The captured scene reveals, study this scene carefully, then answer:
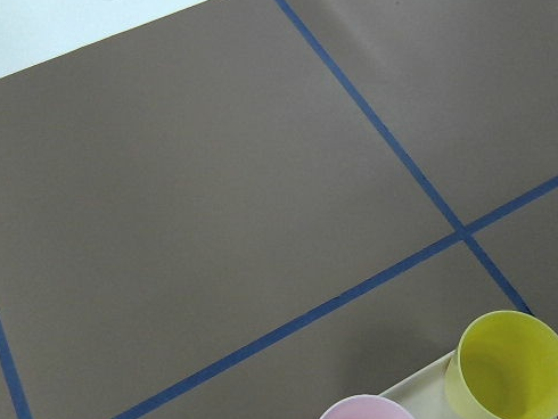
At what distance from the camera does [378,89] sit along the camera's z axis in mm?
569

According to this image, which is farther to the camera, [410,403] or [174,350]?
[174,350]

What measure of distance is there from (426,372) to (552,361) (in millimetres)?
98

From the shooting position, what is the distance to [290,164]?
0.527 m

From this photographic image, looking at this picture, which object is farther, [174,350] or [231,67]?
[231,67]

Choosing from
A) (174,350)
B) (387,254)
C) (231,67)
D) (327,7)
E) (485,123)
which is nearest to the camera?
(174,350)

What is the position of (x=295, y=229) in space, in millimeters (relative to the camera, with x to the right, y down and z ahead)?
(15, 19, 491)

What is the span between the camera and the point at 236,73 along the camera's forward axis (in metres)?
0.588

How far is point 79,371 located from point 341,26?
453mm

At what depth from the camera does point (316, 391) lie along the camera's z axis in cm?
41.8

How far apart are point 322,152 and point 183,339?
226 mm

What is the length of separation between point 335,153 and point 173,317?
0.223 metres

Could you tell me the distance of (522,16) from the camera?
0.616 meters

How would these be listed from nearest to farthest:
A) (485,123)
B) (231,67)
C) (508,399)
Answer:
(508,399) < (485,123) < (231,67)

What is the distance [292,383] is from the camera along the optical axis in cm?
42.2

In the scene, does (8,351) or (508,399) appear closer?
(508,399)

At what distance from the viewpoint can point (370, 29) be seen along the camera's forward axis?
0.614 metres

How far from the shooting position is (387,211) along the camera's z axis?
1.629 ft

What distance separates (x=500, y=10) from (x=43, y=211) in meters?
0.548

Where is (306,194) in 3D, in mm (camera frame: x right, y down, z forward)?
(27, -15, 509)

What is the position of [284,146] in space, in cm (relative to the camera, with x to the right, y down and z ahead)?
(0.5, -6.4, 53.8)

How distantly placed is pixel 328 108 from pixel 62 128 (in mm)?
275

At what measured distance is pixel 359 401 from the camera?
1.106ft
